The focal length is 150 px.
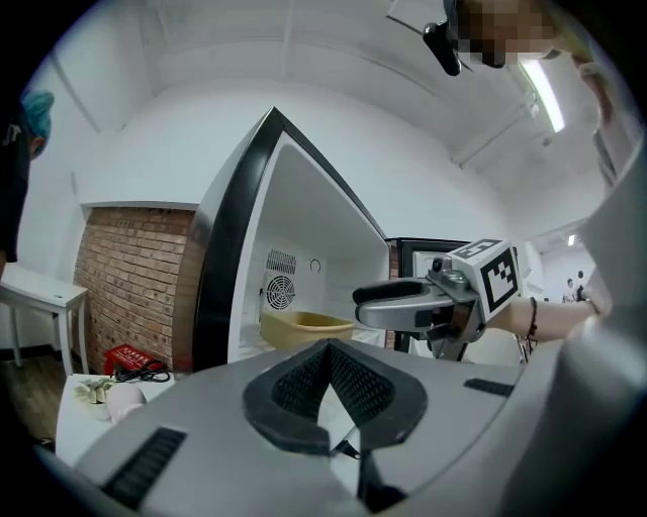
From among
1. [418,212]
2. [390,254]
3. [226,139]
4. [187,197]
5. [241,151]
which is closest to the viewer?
[241,151]

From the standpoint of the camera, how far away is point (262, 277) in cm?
32.4

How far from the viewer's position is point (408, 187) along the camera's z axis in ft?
3.386

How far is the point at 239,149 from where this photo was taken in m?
0.118

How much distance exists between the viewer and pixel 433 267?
0.606 feet

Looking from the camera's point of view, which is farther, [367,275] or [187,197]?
[187,197]

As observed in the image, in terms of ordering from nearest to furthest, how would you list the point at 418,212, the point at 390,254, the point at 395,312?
1. the point at 395,312
2. the point at 390,254
3. the point at 418,212

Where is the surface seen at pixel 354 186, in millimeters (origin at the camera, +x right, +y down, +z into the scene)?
(187, -463, 897)

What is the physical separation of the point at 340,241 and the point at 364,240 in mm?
59

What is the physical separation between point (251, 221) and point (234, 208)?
0.58 inches

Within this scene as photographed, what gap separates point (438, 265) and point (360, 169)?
0.993 metres

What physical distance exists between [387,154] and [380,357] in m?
1.417

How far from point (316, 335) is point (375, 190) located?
100.2 cm

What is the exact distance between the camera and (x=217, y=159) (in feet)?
2.330

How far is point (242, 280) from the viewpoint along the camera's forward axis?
9.2 cm

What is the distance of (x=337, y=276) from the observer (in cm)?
47.5

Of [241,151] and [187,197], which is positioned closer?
[241,151]

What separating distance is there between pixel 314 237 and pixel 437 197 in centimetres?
136.5

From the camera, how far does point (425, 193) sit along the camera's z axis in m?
1.075

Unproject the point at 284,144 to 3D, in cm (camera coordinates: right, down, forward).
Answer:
(-3.9, -11.3, 12.7)

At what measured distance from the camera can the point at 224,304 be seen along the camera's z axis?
82 mm

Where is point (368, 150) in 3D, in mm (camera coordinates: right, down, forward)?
(335, -832, 998)

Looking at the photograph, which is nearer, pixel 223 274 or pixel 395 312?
pixel 223 274
